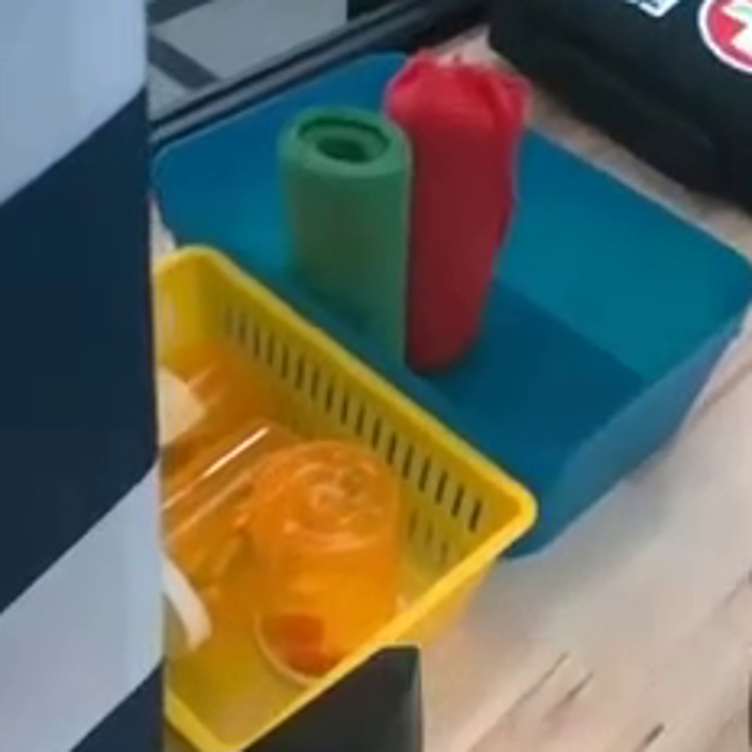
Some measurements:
[request] Which side of the red roll at (x=458, y=202) is the green roll at (x=338, y=202) not on, left or right?
a: left
b: right
[reply] b
[request] Viewing this image upside down (turned, not mirrored), which side of the green roll at (x=338, y=202) is the red roll at (x=458, y=202) on, right or left?
a: right
b: left
[reply] b
